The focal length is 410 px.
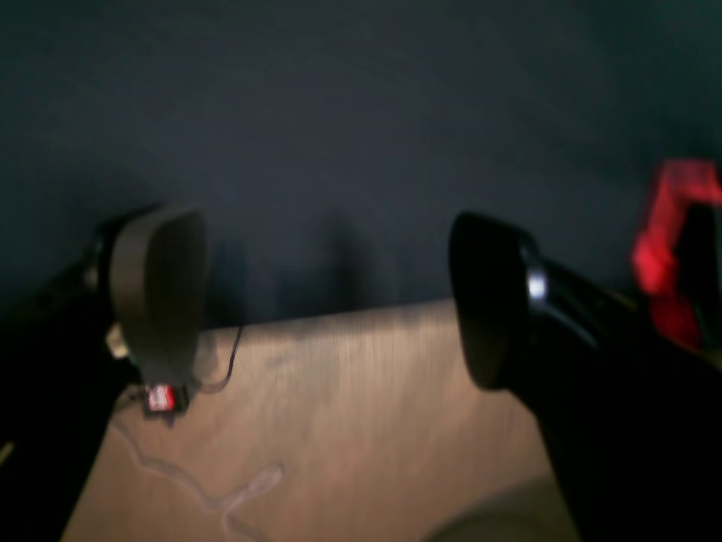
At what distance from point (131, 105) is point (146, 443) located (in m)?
0.164

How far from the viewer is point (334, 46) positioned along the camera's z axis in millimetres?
169

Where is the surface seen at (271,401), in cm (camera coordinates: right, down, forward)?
(-4.8, 6.9, 21.3)

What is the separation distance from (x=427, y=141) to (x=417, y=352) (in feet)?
0.350

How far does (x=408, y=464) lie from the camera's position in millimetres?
244

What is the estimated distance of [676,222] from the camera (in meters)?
0.229

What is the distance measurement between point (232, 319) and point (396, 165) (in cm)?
10.5

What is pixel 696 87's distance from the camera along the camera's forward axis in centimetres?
20.9

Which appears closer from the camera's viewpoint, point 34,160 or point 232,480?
point 34,160

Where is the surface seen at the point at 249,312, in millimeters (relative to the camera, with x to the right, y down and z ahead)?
(-54, 20, 194)

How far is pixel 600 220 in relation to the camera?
220mm

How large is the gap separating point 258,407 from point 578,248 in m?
0.185

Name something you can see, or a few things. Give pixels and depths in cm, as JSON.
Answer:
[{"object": "red clamp", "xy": [660, 253], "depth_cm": 23.3}]

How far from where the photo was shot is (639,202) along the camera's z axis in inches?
8.72

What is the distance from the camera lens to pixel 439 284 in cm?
21.1

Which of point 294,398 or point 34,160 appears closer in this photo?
point 34,160

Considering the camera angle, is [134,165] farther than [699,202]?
No

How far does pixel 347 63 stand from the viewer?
0.172 m
